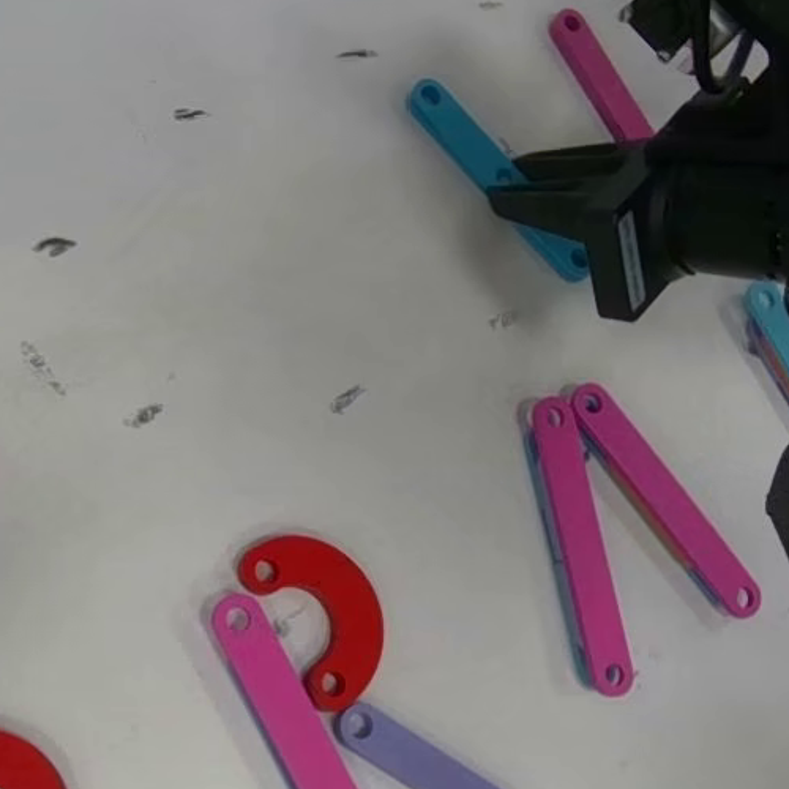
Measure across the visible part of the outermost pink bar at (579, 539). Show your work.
Actual span ≈ 13.1 cm
Edge pixels: (546, 398), (615, 694)
Span in the image = √((615 − 546)² + (694 − 398)²) = 304 px
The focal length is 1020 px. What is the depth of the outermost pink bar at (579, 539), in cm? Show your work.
Distance = focal length × actual span / span in the image = 1020 × 13.1 / 304 = 44.0 cm
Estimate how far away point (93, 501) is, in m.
0.385
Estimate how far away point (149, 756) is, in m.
0.372
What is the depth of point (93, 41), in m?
0.429
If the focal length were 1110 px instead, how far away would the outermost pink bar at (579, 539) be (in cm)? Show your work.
Distance = focal length × actual span / span in the image = 1110 × 13.1 / 304 = 47.8 cm
